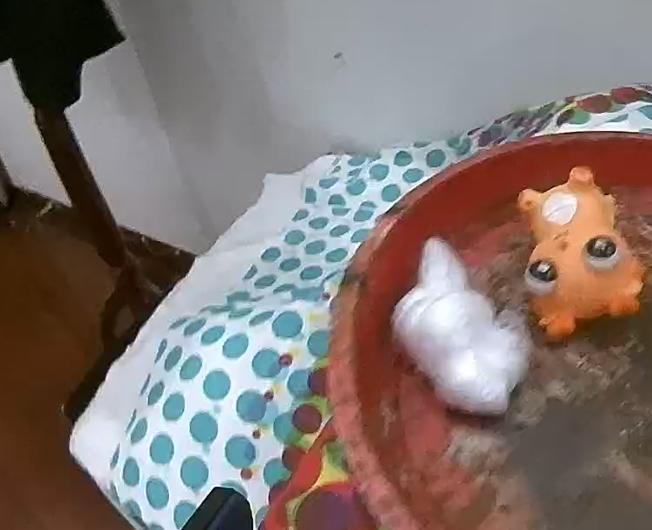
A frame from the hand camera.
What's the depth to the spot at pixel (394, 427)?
0.220 m.
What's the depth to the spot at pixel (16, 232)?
1.979 m.
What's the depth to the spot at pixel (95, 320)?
1.371 m.
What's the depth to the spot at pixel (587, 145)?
0.309 m.
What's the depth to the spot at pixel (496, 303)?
0.264 m.
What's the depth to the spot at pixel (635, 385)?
0.207 m.
